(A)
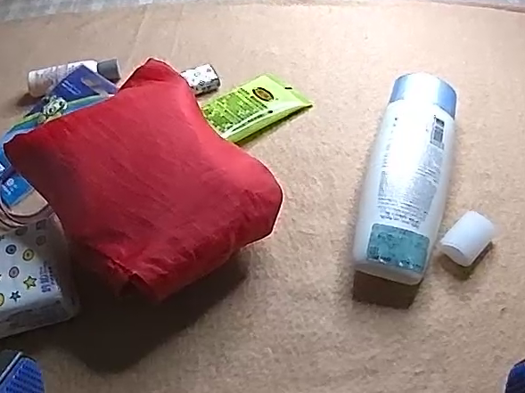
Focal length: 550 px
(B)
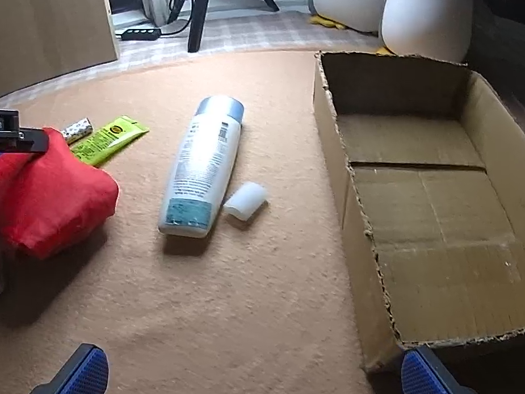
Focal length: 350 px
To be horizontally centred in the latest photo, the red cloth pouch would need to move right.
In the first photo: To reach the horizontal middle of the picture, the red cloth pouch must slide right.
